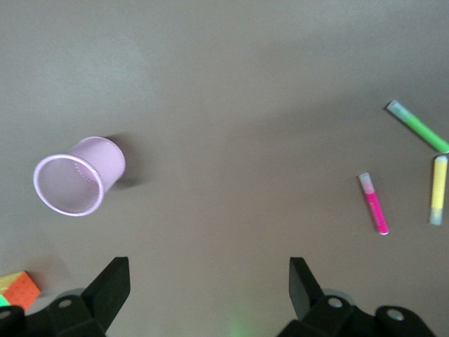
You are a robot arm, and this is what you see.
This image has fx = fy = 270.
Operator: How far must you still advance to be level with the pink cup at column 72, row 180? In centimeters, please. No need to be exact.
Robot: 26 centimeters.
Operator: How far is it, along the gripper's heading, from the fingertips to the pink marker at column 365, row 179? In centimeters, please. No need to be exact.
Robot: 30 centimeters.
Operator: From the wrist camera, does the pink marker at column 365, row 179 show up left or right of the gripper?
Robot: Right.
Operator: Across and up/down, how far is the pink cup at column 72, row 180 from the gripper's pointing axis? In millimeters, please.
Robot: Left by 232 millimeters and up by 25 millimeters.
